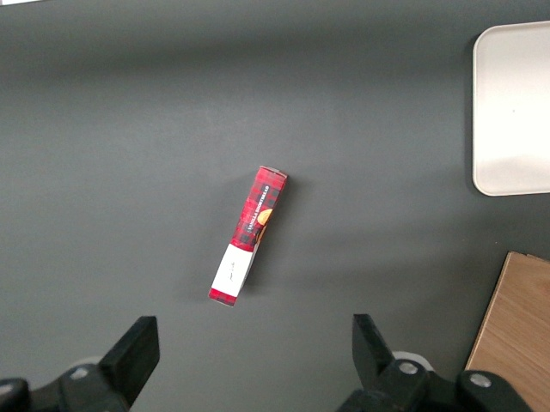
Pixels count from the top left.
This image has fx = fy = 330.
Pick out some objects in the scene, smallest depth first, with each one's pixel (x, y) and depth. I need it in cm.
1. red and white box: [264, 195]; 47.3 cm
2. white plastic tray: [511, 130]; 52.3 cm

